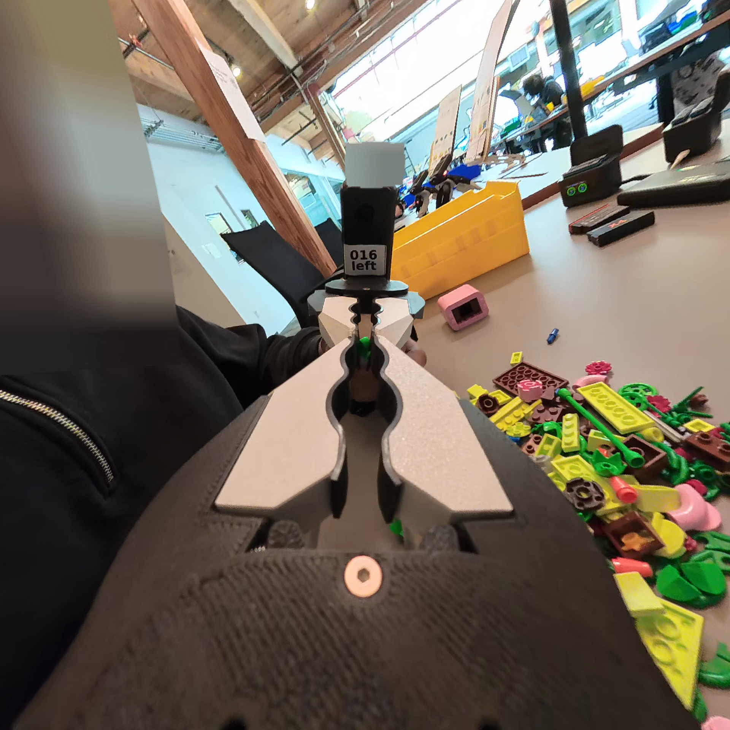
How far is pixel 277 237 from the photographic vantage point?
1.562 m

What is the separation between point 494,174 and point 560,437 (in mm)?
1506

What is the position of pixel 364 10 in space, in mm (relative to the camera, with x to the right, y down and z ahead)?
(-13, -5022, 4334)

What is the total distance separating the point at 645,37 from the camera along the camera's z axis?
3.848 metres

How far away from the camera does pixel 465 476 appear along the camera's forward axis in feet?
0.232

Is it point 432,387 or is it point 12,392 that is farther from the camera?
point 12,392

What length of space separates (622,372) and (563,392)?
0.051m

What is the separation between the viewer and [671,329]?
21.9 cm

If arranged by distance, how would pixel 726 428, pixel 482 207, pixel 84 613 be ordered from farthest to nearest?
1. pixel 482 207
2. pixel 84 613
3. pixel 726 428

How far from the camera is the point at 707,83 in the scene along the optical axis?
222.6cm

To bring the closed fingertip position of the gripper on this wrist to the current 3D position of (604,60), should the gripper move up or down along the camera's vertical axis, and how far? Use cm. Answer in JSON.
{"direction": "up", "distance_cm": 397.7}

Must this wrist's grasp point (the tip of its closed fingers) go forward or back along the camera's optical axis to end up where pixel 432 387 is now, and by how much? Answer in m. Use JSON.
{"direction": "back", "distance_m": 0.054}

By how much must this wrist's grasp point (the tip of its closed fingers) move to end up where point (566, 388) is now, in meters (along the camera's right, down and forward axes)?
(0.148, 0.031, 0.072)

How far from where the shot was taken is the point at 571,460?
165mm

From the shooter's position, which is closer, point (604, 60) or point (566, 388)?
point (566, 388)

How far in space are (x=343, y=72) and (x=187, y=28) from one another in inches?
186.61

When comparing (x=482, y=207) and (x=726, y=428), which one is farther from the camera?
(x=482, y=207)

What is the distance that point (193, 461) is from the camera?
0.073 m

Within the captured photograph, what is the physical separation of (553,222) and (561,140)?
14.876 feet

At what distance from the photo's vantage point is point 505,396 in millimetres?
245

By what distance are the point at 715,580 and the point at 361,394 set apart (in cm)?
22.7

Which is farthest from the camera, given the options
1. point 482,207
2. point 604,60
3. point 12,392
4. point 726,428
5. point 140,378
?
point 604,60

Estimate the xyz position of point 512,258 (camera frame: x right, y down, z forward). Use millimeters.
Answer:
(228, -165, 474)

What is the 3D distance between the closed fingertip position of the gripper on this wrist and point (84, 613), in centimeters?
23.4

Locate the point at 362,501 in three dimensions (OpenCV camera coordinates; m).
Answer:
(-0.002, 0.105, 0.235)

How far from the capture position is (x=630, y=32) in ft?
13.178

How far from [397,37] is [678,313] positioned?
23.421ft
